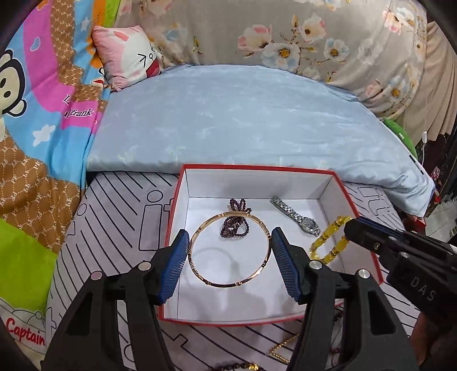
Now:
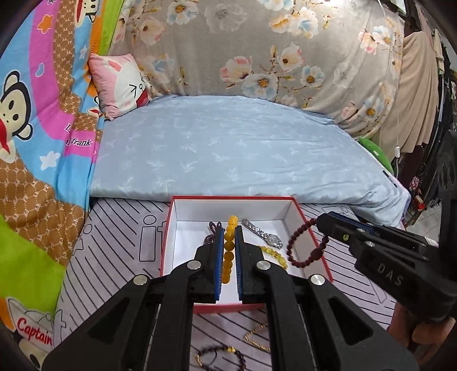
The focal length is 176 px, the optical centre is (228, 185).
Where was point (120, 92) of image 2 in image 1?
[128, 62]
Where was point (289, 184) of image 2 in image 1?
[323, 156]
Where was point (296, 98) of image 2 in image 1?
[319, 71]
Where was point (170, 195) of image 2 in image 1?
[180, 165]
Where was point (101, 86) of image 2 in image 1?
[106, 57]
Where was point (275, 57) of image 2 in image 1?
[297, 27]
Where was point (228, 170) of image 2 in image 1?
[253, 137]
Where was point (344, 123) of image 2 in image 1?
[368, 101]
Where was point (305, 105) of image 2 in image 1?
[328, 79]
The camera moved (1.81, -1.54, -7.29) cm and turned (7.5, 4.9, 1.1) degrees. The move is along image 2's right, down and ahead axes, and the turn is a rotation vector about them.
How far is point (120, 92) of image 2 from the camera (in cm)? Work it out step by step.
Same point in image 1: (128, 62)
Lens distortion: too large to triangulate
Depth: about 60.9 cm
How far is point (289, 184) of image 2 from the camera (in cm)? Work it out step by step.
Same point in image 1: (323, 156)
Lens distortion: too large to triangulate
Depth: about 40.4 cm
